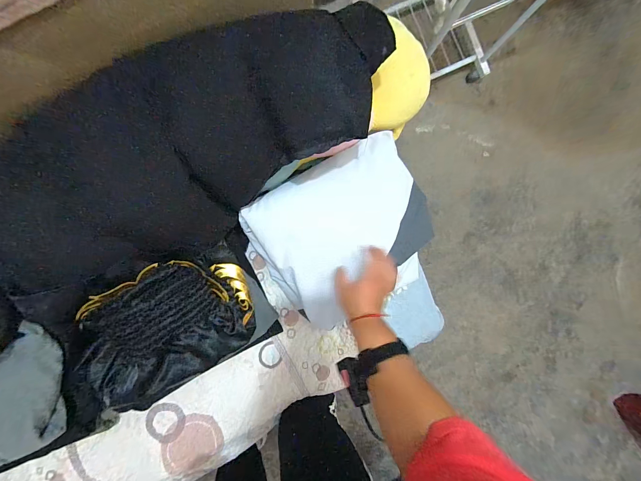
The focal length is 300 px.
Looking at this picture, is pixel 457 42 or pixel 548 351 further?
pixel 548 351

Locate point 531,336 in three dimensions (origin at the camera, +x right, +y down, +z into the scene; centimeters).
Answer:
(92.7, 42.3, 130.6)

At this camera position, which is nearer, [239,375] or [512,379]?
[239,375]

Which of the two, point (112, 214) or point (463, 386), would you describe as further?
point (463, 386)

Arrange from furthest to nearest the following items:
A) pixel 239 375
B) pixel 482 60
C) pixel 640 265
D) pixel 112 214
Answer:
pixel 640 265 > pixel 482 60 > pixel 239 375 > pixel 112 214

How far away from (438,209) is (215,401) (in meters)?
1.00

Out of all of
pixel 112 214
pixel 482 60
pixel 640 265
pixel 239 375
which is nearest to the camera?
pixel 112 214

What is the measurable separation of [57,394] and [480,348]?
1393 millimetres

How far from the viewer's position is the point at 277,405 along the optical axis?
0.67 metres

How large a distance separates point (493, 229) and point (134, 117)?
1291mm

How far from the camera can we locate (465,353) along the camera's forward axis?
126.2cm

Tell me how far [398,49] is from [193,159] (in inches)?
17.25

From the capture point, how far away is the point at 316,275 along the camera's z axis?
0.59 metres

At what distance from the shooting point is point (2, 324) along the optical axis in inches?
18.40

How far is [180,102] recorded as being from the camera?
486 millimetres

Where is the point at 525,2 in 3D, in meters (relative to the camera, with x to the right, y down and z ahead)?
(0.622, -0.724, 0.904)

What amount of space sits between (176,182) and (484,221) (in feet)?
3.90

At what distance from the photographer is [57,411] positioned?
50.2 cm

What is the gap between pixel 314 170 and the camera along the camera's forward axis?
23.43 inches

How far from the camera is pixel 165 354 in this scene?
1.665 feet

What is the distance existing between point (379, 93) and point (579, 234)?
4.248 feet

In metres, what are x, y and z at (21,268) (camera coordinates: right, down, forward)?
(-0.479, 0.044, 0.477)

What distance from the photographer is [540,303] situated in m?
1.29
